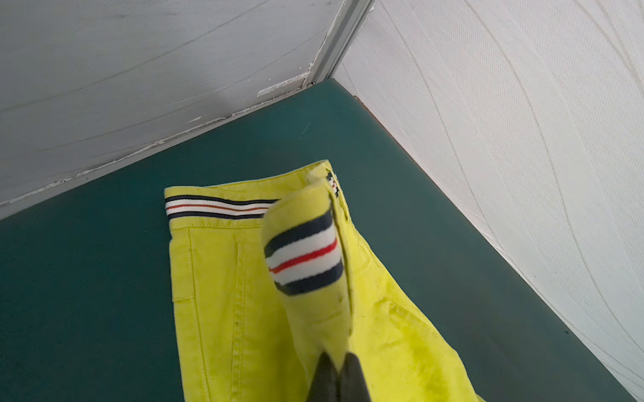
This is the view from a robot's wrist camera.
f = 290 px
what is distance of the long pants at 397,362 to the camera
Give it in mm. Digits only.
257
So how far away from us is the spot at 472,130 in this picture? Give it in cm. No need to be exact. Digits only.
43
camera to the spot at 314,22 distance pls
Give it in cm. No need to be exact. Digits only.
41
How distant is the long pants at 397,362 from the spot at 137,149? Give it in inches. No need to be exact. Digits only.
13
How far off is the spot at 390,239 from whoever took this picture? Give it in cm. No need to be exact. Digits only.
37
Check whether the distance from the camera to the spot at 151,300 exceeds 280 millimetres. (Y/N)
N
